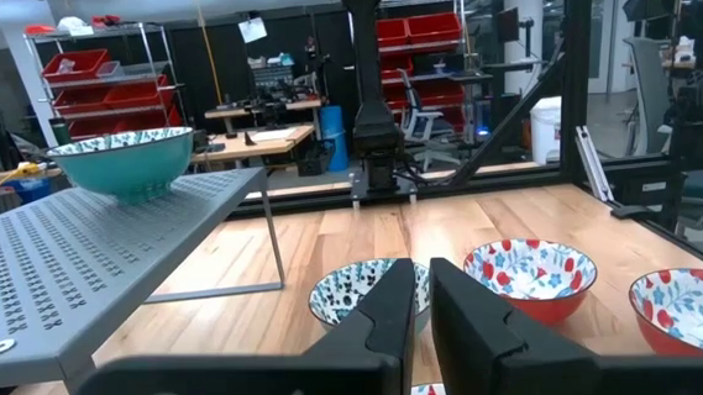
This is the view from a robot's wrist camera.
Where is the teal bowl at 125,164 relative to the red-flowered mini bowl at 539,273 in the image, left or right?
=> Left
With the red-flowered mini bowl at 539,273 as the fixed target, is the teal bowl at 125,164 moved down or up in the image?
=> Down
